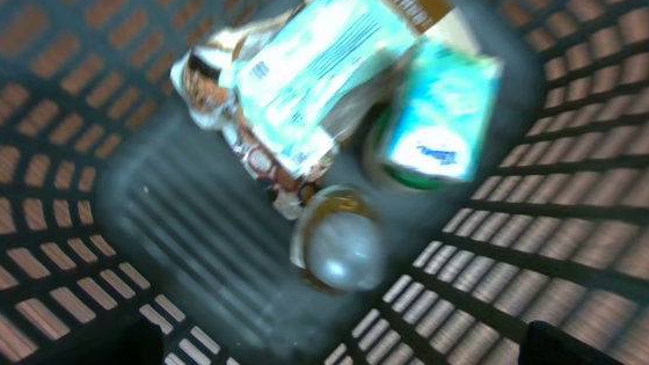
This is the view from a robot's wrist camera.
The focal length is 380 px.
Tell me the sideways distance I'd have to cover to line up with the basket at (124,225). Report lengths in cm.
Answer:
16.8 centimetres left.
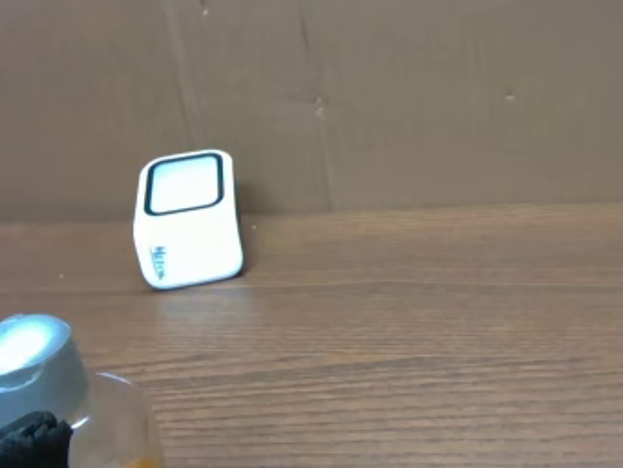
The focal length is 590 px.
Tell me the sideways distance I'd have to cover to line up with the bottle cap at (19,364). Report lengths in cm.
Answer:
11.2 centimetres left.
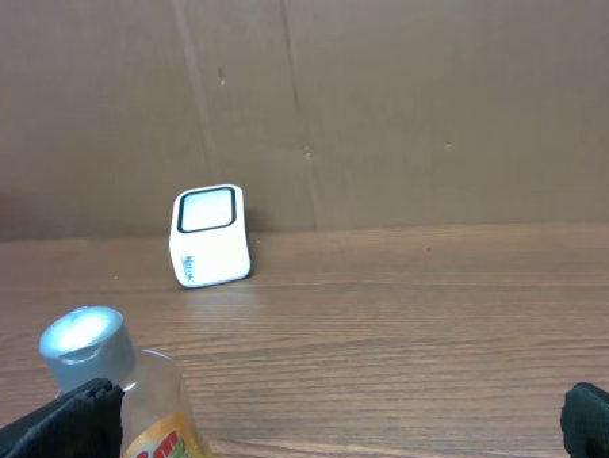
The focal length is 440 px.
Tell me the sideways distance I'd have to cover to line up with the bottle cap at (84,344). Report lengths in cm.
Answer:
11.2 centimetres left.
